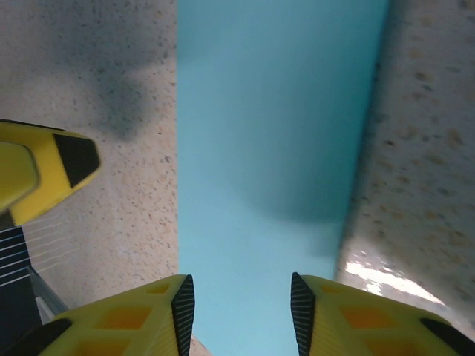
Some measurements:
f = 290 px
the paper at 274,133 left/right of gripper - Right
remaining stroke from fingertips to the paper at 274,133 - 4.7 centimetres
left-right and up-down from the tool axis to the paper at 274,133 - 1.3 centimetres right and 3.7 centimetres up
